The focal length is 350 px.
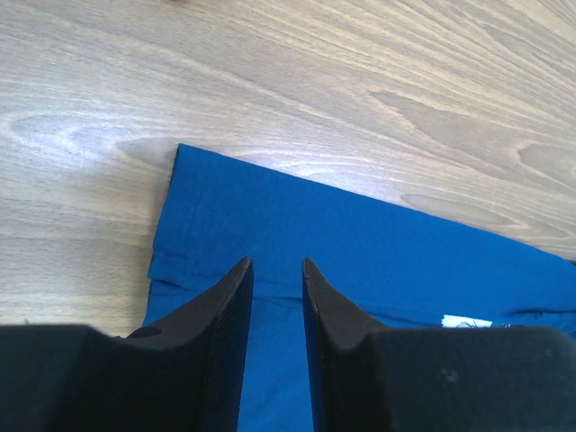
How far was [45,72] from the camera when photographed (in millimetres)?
184

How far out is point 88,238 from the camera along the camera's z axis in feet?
0.661

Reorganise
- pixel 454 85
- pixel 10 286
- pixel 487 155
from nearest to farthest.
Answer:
pixel 10 286 → pixel 454 85 → pixel 487 155

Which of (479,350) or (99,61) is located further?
(99,61)

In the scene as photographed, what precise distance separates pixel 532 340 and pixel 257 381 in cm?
25.1

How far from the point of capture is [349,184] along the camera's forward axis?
27.2 centimetres

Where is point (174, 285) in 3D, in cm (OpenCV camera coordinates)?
(-7.4, 4.2, 22.4)

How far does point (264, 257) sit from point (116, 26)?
0.164 m

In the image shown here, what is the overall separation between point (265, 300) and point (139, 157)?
0.127 metres

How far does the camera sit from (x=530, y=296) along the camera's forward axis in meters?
0.367

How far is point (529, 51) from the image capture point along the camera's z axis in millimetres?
342

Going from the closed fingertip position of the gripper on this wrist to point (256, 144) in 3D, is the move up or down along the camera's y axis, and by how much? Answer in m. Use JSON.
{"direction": "up", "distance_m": 0.070}

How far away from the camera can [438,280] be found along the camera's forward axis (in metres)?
0.320

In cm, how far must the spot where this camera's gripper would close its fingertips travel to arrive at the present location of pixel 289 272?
10.9

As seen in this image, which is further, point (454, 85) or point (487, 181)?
point (487, 181)

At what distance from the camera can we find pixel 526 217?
1.218ft

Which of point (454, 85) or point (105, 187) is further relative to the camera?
point (454, 85)

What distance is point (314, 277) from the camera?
11.8 centimetres

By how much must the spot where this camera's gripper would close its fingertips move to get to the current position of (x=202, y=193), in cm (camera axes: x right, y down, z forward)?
(-4.8, -3.6, 7.0)

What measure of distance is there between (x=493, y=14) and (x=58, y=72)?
0.351 metres

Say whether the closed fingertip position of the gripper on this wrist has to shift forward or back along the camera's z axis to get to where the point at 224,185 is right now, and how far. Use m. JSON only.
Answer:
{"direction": "forward", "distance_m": 0.075}

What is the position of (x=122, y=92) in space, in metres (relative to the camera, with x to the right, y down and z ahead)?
(-0.096, -0.073, 0.200)

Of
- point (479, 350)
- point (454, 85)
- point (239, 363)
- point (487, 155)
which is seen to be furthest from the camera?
point (487, 155)

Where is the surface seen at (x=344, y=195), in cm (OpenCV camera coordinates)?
(4.1, -1.9, 26.8)

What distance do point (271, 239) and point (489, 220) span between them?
233mm

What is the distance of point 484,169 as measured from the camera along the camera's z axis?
1.097 feet
